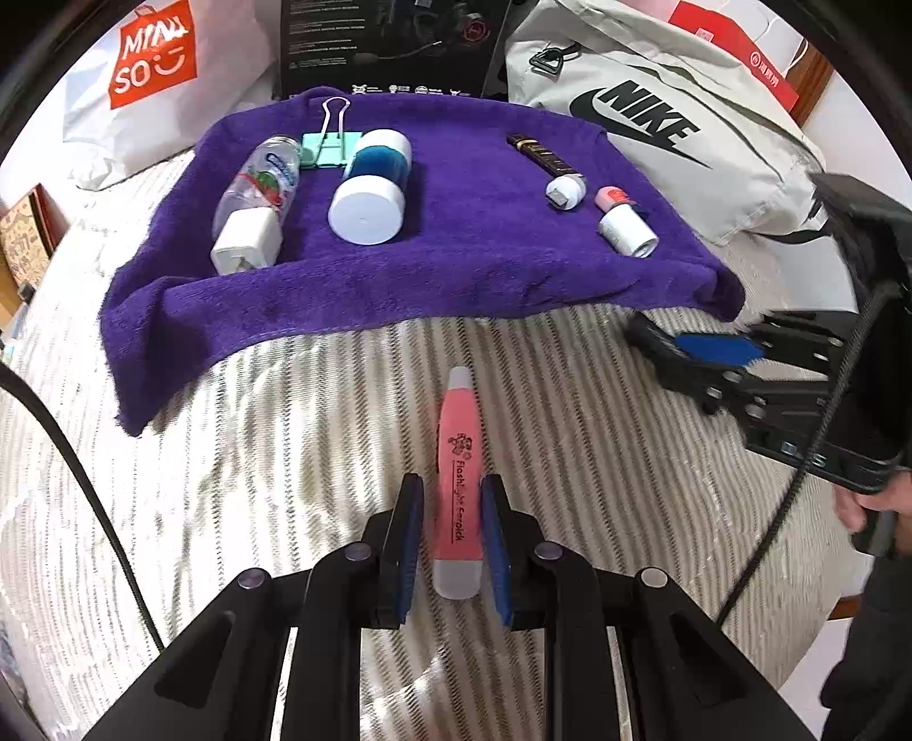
Question: Would you mind estimating how wide the pink tube at (457, 544) is?
Answer: 1.4 centimetres or so.

Question: depth check: the striped bedcover vs the purple towel, which is farther
Answer: It's the purple towel.

